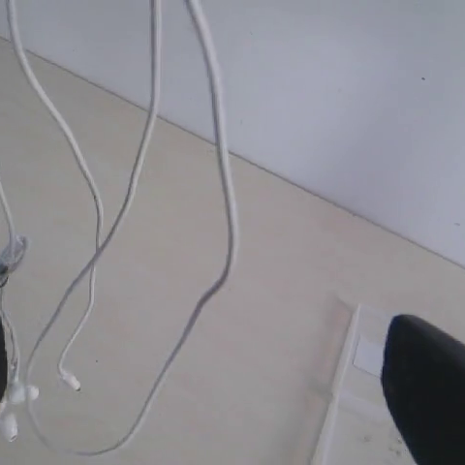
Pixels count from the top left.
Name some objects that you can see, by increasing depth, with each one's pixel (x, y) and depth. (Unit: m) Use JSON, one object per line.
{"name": "white earbud", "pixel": [17, 393], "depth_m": 0.348}
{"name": "white earbud", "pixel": [70, 379], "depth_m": 0.357}
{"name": "white cable", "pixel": [200, 21], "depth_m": 0.510}

